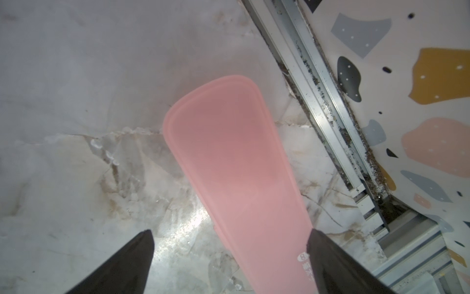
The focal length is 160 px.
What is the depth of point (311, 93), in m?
0.15
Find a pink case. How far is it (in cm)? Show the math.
Location: (222, 140)
Opposite edges: (207, 212), (292, 173)
Size in the image = sqrt((292 - 207)^2 + (212 - 173)^2) = 94 px
Real size: about 7.3 cm
Depth = focal length * real size / size in the image = 160 * 7.3 / 94 = 12.4 cm
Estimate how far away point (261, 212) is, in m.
0.14
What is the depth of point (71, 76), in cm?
11.3
